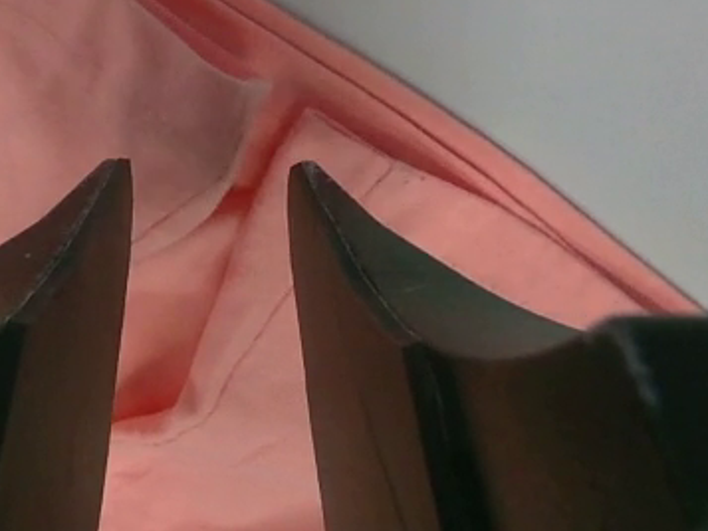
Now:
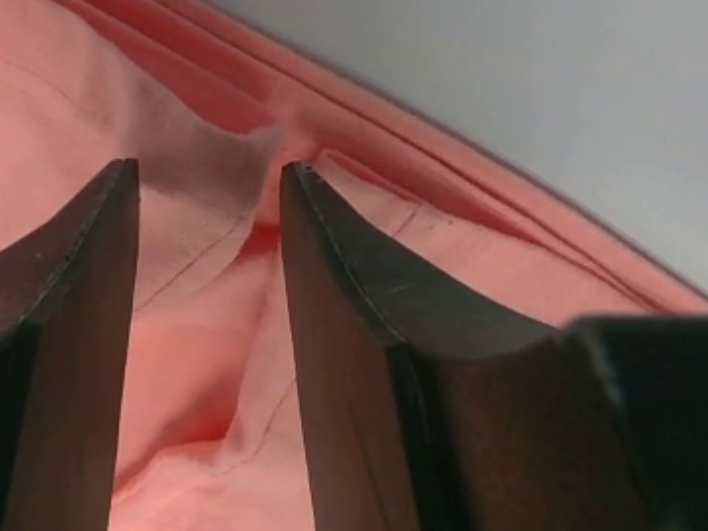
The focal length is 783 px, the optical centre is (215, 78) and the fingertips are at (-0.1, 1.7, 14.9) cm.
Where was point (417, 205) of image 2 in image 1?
[391, 162]
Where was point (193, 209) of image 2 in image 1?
[172, 165]
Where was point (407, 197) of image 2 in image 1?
[382, 154]
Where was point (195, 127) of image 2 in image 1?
[188, 82]
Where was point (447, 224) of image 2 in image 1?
[419, 181]
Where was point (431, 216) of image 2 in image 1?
[405, 173]
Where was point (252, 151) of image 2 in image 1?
[236, 111]
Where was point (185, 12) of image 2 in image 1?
out of view
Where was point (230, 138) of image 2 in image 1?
[219, 97]
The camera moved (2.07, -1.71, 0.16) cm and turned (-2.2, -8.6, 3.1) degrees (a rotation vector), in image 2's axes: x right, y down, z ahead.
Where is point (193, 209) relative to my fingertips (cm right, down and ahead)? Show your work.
Match in image 1: (172, 165)
Lens distortion: small
With the camera's turn undone = (172, 165) rotated by (2.2, 8.6, -3.1) degrees = (294, 134)
Parallax in x = 294 - 193 = 101 px
Pixels from centre = 294 - 215 = 79 px
Depth = (focal length * move right - pixels from centre * move ahead) / parallax = (783 * 2.07 - 79 * 0.16) / 101 = (1620.81 - 12.64) / 101 = 1608.17 / 101 = 15.9 cm
Right of the camera = (x - centre x) * depth / focal length = (193 - 215) * 15.9 / 783 = -0.4 cm
Down from the camera = (y - centre y) * depth / focal length = (209 - 78) * 15.9 / 783 = 2.7 cm
From the fingertips = (right, down, depth) - fingertips = (-0.4, 2.7, 15.9) - (-0.1, 1.7, 14.9) = (-0.3, 1.0, 1.0) cm
Between the fingers? maybe
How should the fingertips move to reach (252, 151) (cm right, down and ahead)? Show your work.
Match in image 1: (236, 111)
Lens distortion: small
With the camera's turn undone = (236, 111) rotated by (2.2, 8.6, -3.1) degrees = (356, 77)
Parallax in x = 356 - 252 = 104 px
Pixels from centre = 356 - 215 = 141 px
Depth = (focal length * move right - pixels from centre * move ahead) / parallax = (783 * 2.07 - 141 * 0.16) / 104 = (1620.81 - 22.56) / 104 = 1598.25 / 104 = 15.4 cm
Right of the camera = (x - centre x) * depth / focal length = (252 - 215) * 15.4 / 783 = 0.7 cm
Down from the camera = (y - centre y) * depth / focal length = (151 - 78) * 15.4 / 783 = 1.4 cm
From the fingertips = (right, down, depth) - fingertips = (0.7, 1.4, 15.4) - (-0.1, 1.7, 14.9) = (0.8, -0.3, 0.5) cm
Between the fingers? yes
